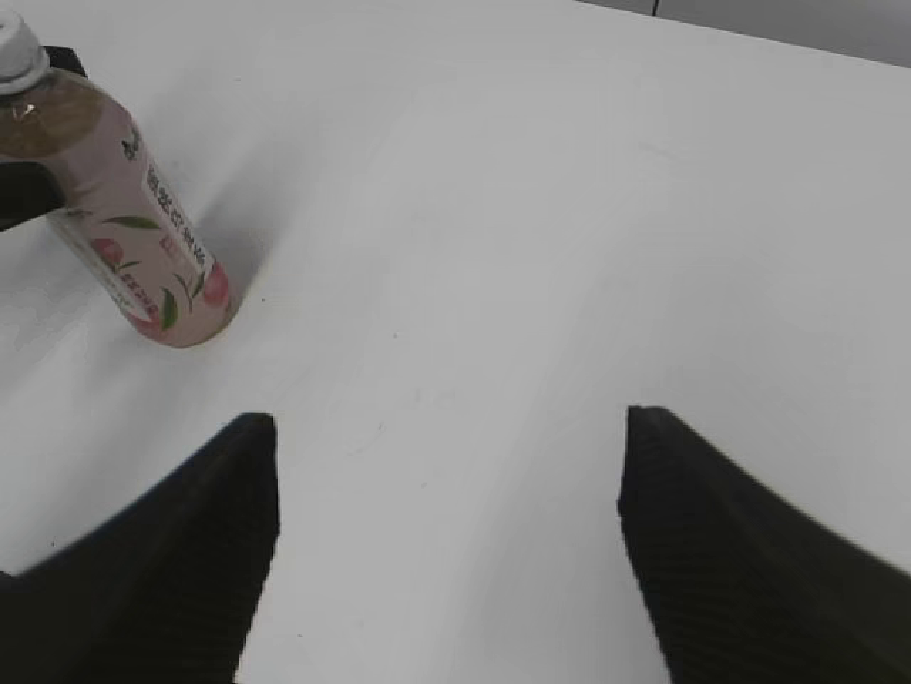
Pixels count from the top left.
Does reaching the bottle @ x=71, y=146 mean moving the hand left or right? left
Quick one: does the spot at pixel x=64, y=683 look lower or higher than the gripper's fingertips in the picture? lower
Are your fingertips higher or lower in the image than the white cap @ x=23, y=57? lower
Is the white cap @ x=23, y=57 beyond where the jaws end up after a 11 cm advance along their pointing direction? yep
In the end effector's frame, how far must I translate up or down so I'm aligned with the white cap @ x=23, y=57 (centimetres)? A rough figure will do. 5 cm up
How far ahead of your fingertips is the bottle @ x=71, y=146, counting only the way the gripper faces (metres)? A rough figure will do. 0.22 m
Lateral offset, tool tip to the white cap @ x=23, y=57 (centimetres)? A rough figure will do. 17 cm left
